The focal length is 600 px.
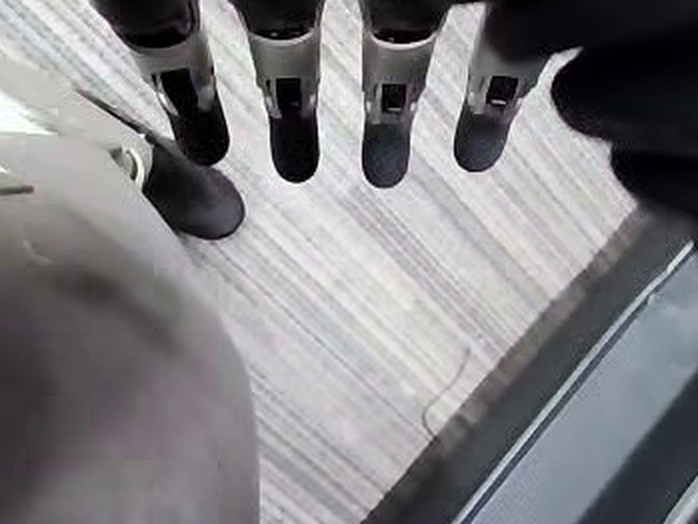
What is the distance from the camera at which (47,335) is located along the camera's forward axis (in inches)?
4.76

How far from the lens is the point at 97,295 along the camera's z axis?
0.494ft

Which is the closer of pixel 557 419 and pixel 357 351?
pixel 557 419

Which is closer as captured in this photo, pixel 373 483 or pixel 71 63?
pixel 71 63

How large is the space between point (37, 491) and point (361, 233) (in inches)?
21.45

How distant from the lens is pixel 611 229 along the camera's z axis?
710mm

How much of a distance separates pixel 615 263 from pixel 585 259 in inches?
1.52

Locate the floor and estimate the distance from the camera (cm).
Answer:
[367,303], 63.1 cm

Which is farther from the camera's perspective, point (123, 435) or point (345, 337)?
point (345, 337)

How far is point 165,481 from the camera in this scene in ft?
0.367

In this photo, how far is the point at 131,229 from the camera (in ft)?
0.748

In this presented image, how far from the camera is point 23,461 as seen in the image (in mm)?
91

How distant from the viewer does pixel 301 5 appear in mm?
112

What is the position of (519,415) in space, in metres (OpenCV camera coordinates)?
(0.168, 0.150, 0.582)

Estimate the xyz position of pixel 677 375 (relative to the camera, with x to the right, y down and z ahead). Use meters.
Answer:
(0.323, 0.111, 0.583)

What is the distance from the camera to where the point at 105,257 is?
0.576ft

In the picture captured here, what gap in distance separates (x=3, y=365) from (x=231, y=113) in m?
0.511

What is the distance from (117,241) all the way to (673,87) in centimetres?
17.2
